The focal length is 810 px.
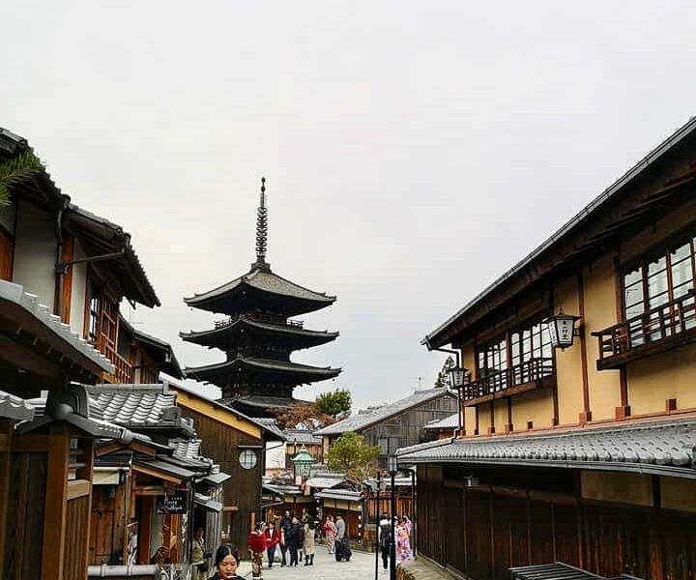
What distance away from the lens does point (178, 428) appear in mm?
12008

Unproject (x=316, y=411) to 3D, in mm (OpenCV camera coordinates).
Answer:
(-2290, 8844, 59062)

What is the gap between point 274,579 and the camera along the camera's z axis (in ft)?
85.0

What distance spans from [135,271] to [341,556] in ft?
68.1

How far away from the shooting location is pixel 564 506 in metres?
11.2

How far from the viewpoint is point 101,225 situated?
12.0 m

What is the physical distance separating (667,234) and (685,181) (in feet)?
3.59

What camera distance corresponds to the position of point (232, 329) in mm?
52125

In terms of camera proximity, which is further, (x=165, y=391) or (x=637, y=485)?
(x=165, y=391)

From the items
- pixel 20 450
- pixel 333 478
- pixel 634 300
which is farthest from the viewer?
pixel 333 478

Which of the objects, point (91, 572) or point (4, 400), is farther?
point (91, 572)

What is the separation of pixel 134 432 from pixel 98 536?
5.00 feet

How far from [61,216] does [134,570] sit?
4905 millimetres

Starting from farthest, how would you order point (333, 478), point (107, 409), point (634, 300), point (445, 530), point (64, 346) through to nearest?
point (333, 478) → point (445, 530) → point (107, 409) → point (634, 300) → point (64, 346)

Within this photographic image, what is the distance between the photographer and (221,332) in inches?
2082

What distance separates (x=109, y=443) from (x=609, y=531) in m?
6.40

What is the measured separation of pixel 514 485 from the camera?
1333cm

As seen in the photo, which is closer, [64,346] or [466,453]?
[64,346]

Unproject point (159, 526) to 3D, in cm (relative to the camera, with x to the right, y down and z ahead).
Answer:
(-403, 504, 1727)

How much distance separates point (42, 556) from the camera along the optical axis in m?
5.59

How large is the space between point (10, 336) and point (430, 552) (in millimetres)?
17772

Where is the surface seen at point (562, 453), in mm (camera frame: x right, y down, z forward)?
(2253, 1724, 8523)

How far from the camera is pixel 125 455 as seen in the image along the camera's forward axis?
11.4 metres
